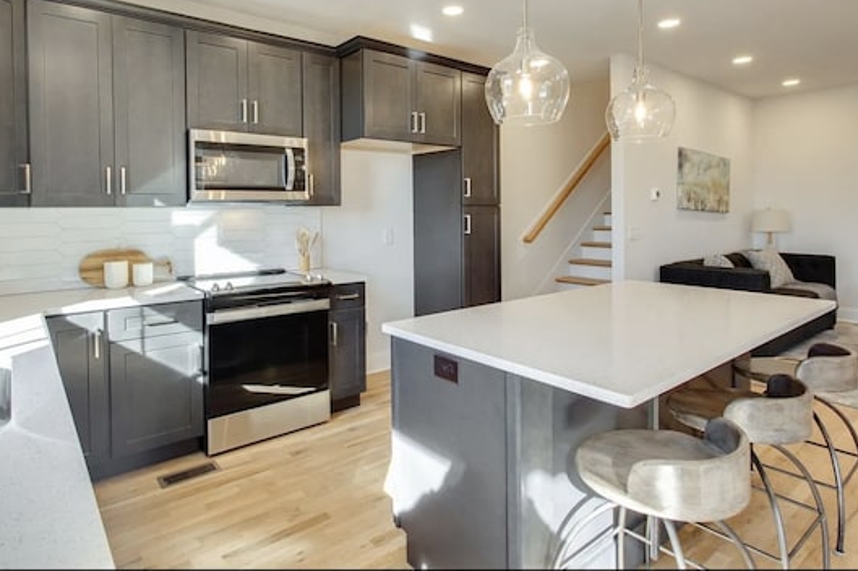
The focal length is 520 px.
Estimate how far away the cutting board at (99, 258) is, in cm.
283.2
